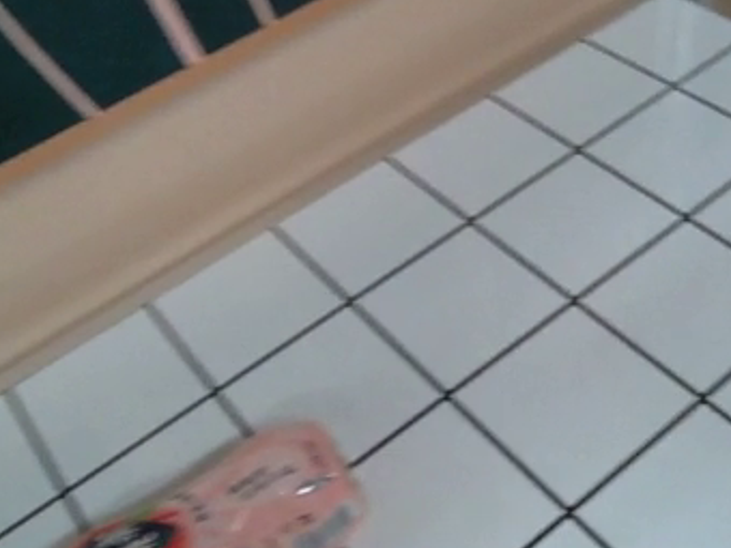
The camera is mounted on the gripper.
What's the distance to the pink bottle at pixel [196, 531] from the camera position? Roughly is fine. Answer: 15 in
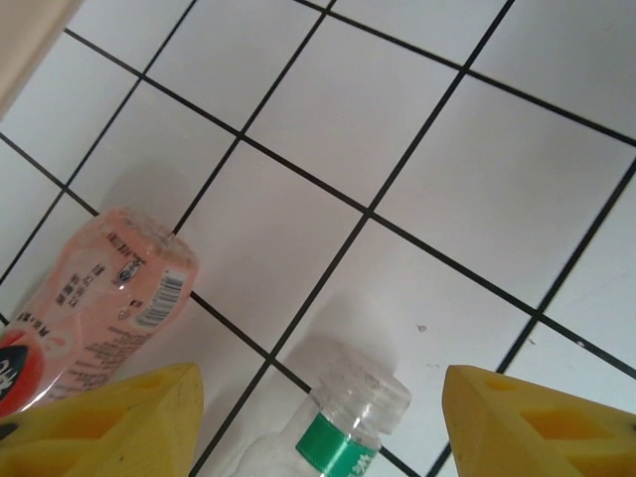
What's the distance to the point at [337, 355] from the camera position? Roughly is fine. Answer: 8 in
